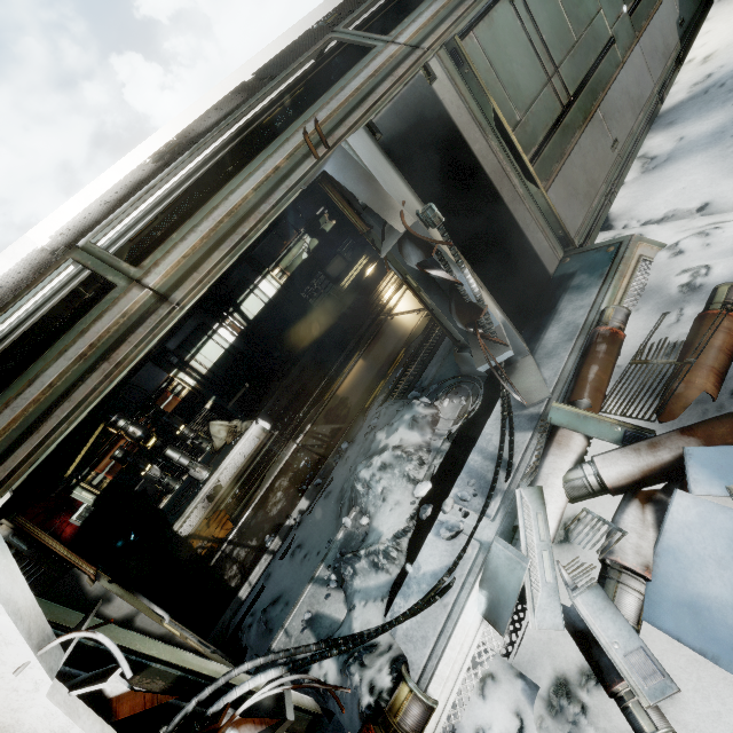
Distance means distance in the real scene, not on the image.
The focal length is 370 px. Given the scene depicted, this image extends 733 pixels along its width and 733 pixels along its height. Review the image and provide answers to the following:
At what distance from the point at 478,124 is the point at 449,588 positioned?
14.5ft

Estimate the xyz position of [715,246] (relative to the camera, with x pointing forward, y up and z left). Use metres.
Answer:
(3.46, 1.13, -3.29)

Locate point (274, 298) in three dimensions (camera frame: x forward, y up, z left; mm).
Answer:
(11102, 2064, 2793)

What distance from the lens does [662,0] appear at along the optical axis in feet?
19.2

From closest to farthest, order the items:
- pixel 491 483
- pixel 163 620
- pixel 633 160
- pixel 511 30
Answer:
pixel 163 620, pixel 491 483, pixel 511 30, pixel 633 160

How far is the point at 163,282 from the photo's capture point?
265 cm

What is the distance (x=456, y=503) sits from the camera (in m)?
3.32

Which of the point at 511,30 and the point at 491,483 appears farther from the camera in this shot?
the point at 511,30

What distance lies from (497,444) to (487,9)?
14.3ft

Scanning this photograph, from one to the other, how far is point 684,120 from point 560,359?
15.0 ft

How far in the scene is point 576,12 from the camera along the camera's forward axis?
4559 millimetres

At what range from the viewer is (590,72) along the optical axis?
4723 mm

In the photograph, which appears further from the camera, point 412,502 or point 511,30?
point 511,30

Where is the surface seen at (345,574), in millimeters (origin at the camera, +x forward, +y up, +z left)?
(3465, -1965, 200)

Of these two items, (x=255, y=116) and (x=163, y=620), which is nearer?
(x=163, y=620)

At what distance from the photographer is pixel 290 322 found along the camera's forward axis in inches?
448

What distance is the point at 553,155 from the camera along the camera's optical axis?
430 centimetres

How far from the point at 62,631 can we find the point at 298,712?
179 centimetres

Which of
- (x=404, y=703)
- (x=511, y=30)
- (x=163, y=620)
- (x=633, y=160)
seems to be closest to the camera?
(x=404, y=703)

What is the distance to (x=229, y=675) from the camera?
2.11 meters

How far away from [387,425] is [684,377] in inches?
120

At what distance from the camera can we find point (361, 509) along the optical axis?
414cm

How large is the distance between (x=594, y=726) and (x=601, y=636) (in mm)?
467
